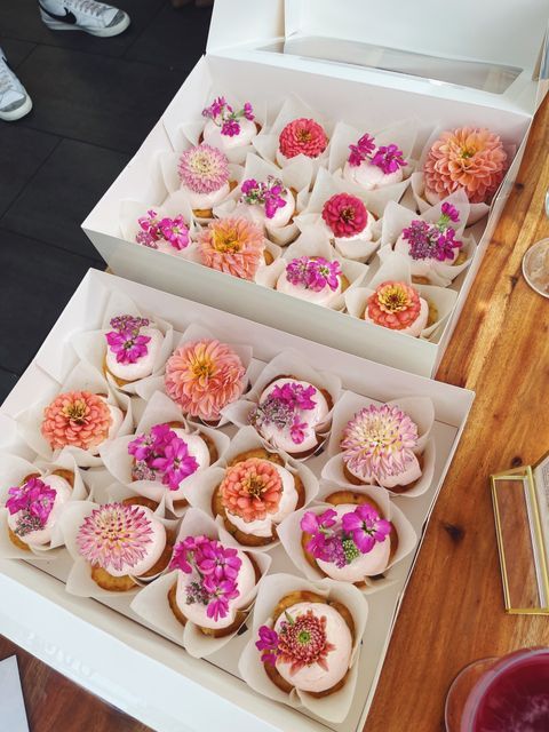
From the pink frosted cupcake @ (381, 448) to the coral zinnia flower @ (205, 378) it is 6.0 inches.
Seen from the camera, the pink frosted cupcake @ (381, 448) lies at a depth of 26.0 inches.
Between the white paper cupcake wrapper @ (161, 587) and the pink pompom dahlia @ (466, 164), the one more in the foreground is the white paper cupcake wrapper.
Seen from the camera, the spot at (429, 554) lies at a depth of 24.4 inches.
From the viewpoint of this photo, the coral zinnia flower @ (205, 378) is 28.1 inches away.
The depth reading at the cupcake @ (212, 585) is 24.6 inches.
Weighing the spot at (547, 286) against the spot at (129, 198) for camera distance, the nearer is the spot at (547, 286).
